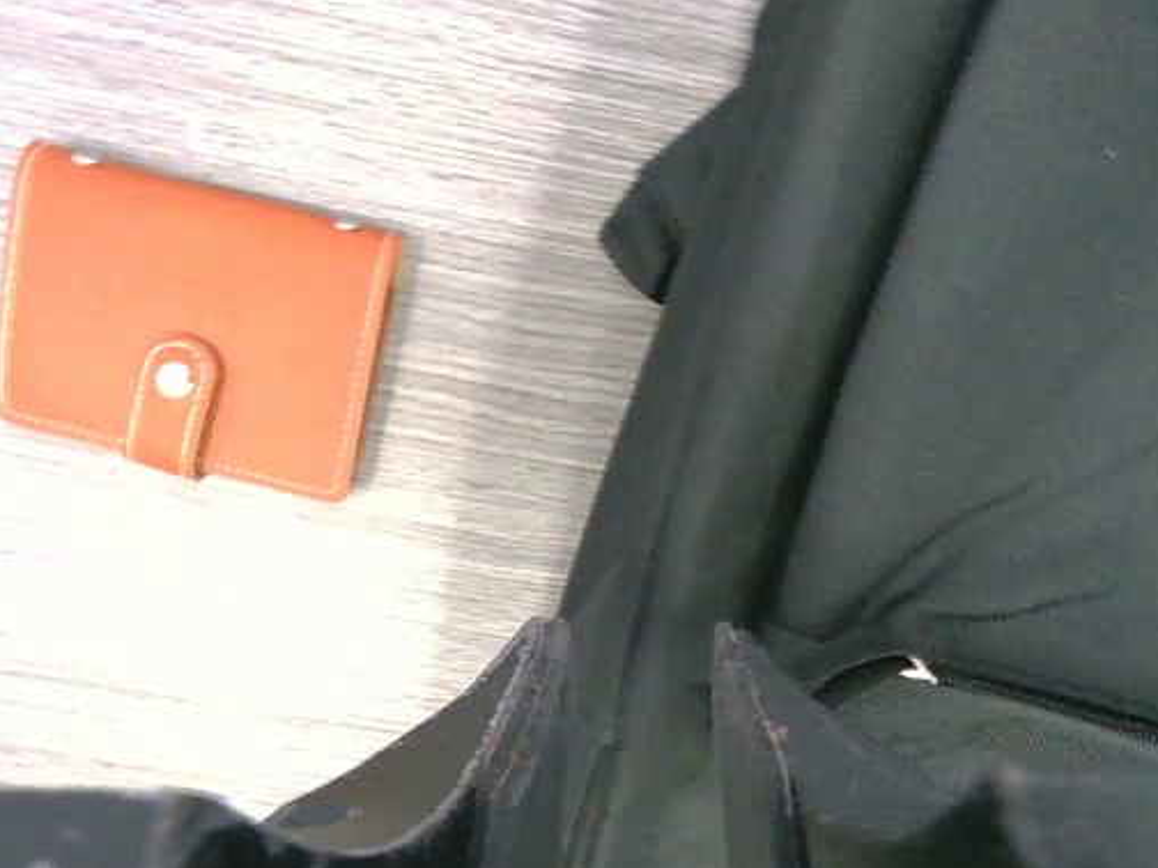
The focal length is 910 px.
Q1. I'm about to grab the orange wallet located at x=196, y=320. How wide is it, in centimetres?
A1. 10.5

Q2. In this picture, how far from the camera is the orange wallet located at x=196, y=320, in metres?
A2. 0.253

